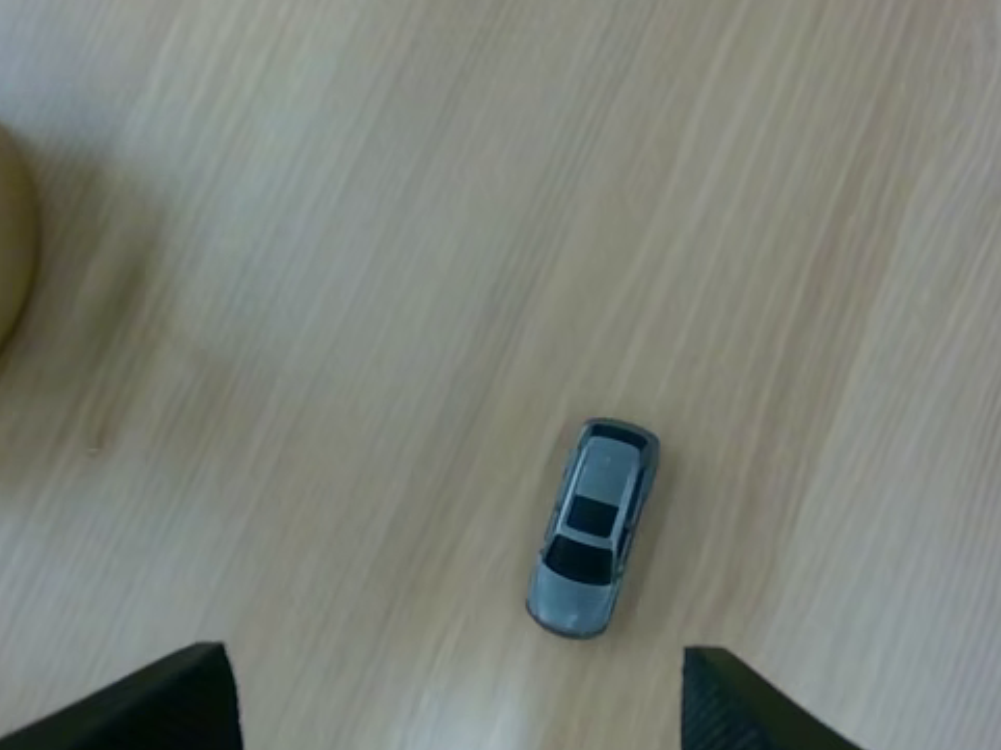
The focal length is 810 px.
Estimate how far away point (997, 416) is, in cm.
26.5
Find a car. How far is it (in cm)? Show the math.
Position in the image: (615, 458)
Edges: (559, 634), (625, 422)
Size in pixels = sqrt((625 - 559)^2 + (634 - 422)^2) = 222 px
Physical size: about 6.9 cm
Distance from the camera = focal length * physical size / size in pixels = 810 * 6.9 / 222 = 25.2 cm
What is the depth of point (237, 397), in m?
0.276
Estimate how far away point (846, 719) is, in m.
0.254
